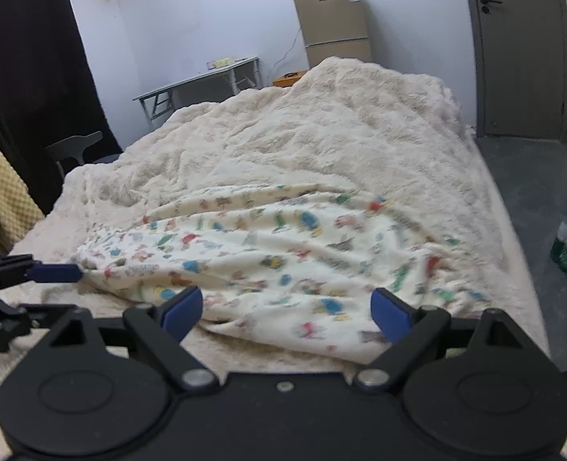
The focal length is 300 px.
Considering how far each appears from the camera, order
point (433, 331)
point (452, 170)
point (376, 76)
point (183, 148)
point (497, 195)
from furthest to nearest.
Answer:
point (183, 148), point (376, 76), point (497, 195), point (452, 170), point (433, 331)

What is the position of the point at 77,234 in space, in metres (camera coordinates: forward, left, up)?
(0.689, 0.571, -0.014)

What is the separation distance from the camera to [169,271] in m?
0.211

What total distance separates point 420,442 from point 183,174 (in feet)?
2.607

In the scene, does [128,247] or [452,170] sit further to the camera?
[452,170]

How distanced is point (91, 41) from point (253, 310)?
2947 mm

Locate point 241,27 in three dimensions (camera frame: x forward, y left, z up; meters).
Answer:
(1.927, 0.332, 1.564)

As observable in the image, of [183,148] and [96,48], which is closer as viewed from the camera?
[183,148]

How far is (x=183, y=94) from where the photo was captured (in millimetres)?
2314

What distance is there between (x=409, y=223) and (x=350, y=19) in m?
1.627

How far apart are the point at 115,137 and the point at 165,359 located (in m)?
2.751

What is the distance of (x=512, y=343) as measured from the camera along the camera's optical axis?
0.062 meters

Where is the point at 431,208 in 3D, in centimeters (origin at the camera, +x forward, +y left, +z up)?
(32.6, -17.6, 2.6)

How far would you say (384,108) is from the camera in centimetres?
60.0

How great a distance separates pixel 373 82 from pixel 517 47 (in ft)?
5.745

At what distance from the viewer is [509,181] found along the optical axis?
4.417 ft

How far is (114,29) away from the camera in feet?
6.764

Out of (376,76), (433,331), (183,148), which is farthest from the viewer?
(183,148)

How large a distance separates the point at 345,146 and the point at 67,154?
1740 mm

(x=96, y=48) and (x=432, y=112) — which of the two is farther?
(x=96, y=48)

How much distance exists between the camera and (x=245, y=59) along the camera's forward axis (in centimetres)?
197.0

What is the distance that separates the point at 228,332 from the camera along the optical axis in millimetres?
178

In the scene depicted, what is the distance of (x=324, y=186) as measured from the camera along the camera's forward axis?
0.322 meters
